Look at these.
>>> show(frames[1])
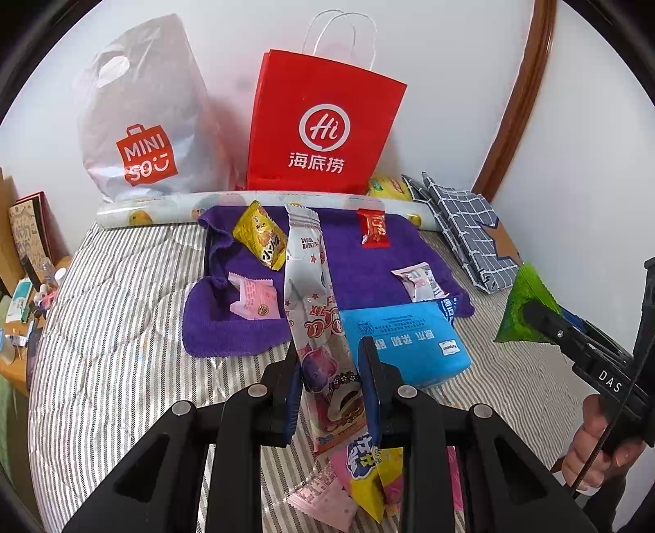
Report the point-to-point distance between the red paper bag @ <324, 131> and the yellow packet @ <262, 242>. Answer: about 21.5 centimeters
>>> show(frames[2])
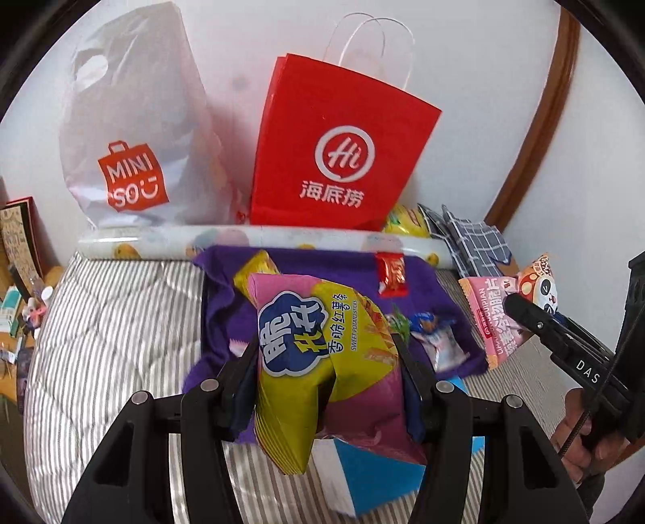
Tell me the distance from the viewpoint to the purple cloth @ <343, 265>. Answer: about 35.3 centimeters
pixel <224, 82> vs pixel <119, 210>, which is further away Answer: pixel <224, 82>
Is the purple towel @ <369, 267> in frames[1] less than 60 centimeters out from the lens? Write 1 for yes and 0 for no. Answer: 1
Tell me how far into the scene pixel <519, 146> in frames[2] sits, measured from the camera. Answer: about 49.0 centimeters
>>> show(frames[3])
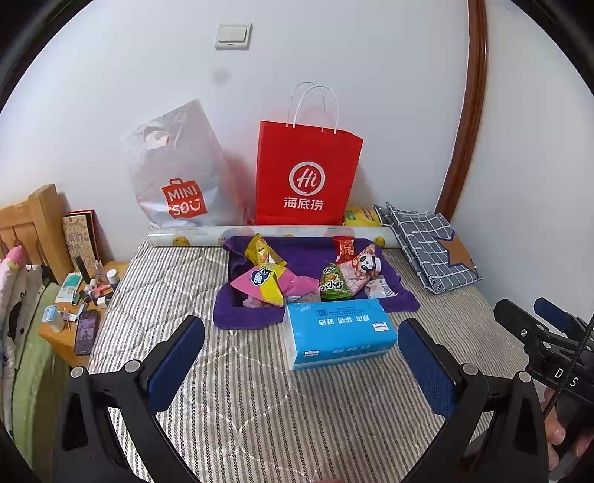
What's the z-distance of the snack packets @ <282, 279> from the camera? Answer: about 32.4 centimeters
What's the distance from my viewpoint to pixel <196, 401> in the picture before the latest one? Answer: about 6.3 centimeters
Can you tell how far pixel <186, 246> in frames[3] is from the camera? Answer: about 48.1 centimeters
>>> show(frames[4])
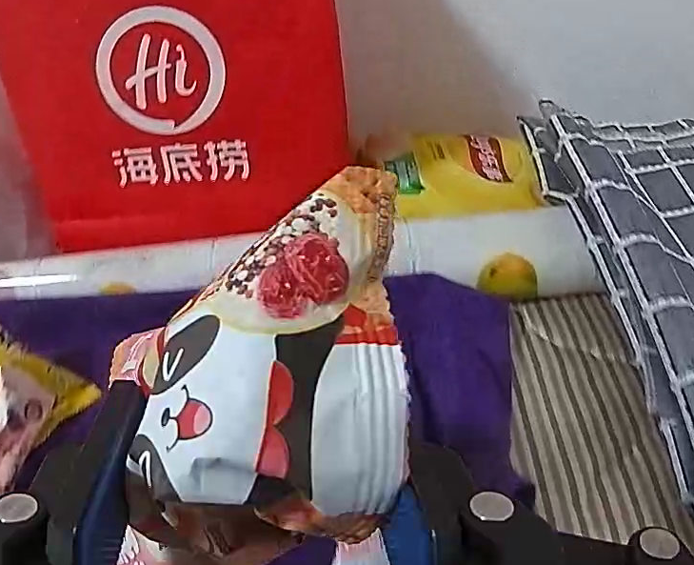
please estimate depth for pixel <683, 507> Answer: about 24.7 centimeters
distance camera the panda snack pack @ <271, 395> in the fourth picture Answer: about 9.3 centimeters
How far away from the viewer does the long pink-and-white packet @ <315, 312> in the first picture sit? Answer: about 9.8 centimeters
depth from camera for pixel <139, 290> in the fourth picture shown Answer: about 34.8 centimeters
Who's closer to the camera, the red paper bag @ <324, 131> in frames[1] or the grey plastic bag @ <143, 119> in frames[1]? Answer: the grey plastic bag
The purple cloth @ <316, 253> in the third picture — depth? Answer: about 52.5 centimeters
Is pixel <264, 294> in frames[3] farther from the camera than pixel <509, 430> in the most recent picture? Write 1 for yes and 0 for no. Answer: 1
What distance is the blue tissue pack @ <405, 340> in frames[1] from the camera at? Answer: about 21.2 centimeters
